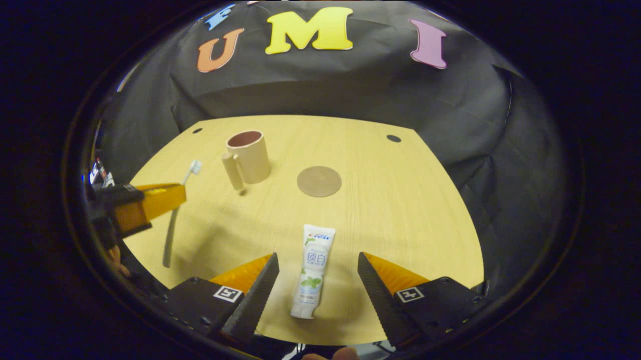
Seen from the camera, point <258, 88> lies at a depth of 52 cm.
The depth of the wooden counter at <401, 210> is 27 cm.
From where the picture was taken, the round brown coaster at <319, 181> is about 31 cm away.
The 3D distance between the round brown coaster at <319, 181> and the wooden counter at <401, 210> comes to 17 cm.
